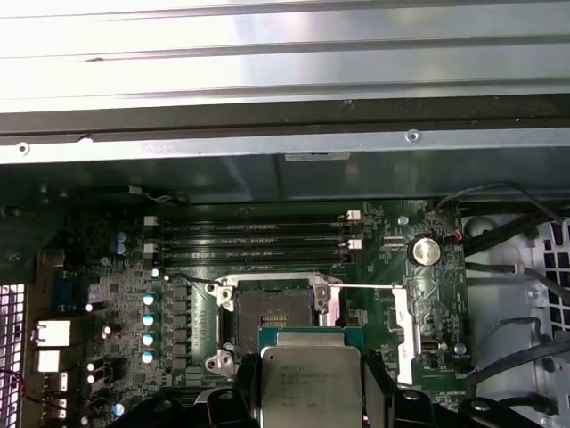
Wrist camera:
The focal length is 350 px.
What's the depth to the green motherboard seen at 116,303? Tell me briefly. Close to 26.5 cm.
What's the depth to the spot at pixel 535,138? Tell me briefly. Close to 11.9 cm.
What's the depth to the spot at pixel 169,69? Tell me briefly. Close to 31.4 cm.
What's the depth to the spot at pixel 114,173? Tell me briefly. Close to 19.3 cm.
What's the depth to the spot at pixel 352,336? Tell me briefly. Close to 15.3 cm.
What's the depth to the spot at pixel 155,223? Tell me briefly. Close to 25.6 cm.
